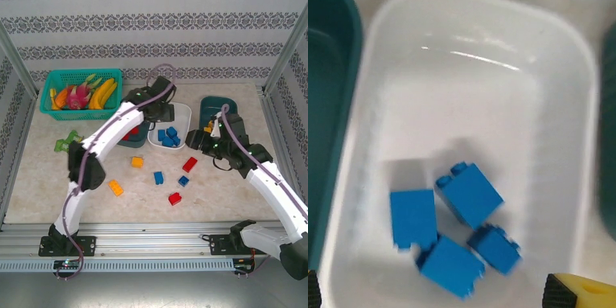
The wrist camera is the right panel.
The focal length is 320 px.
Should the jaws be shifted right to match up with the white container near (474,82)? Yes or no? Yes
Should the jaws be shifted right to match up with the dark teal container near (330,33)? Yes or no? No
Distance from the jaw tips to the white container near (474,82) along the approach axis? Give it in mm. 213
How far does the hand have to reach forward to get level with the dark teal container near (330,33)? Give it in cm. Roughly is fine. 20
